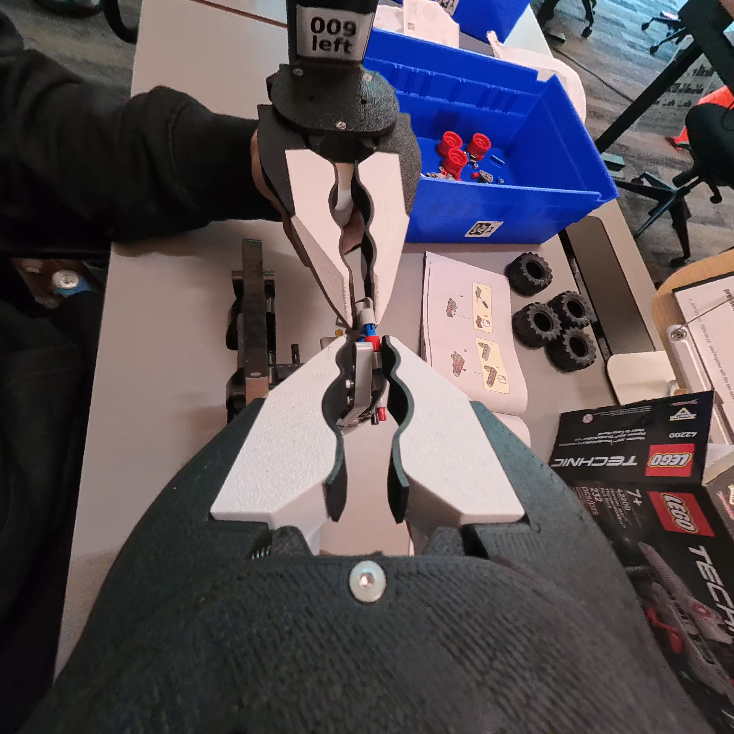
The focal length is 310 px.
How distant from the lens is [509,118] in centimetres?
46.5

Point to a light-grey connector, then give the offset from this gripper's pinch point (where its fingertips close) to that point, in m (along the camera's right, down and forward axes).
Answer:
(366,315), offset (0.000, -0.011, 0.001)

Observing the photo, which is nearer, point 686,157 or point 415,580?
point 415,580

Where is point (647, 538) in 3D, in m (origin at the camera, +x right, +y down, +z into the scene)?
(0.230, 0.140, 0.252)

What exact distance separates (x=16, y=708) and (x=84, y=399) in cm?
22.5

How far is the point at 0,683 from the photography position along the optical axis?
0.717ft

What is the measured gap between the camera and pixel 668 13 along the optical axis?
3.306m

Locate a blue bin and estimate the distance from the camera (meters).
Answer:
[556, 131], 0.433 meters

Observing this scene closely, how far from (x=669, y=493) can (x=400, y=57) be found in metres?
0.518

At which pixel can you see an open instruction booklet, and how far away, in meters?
(472, 329), 0.375 meters

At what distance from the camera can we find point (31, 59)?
23.1 cm

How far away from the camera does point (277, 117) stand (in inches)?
6.69

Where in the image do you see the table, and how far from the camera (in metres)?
(166,357), 0.272 metres

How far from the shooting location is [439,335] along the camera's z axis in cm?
35.5

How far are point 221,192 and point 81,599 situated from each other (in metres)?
0.317

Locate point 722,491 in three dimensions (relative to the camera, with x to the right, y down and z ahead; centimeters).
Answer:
(25.0, 8.8, 21.7)

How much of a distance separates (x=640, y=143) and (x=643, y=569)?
10.756 feet

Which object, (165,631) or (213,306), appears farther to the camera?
(213,306)

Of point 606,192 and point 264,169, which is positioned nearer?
point 264,169

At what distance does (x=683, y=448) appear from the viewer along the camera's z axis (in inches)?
9.45

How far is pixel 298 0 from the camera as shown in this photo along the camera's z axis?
5.77 inches
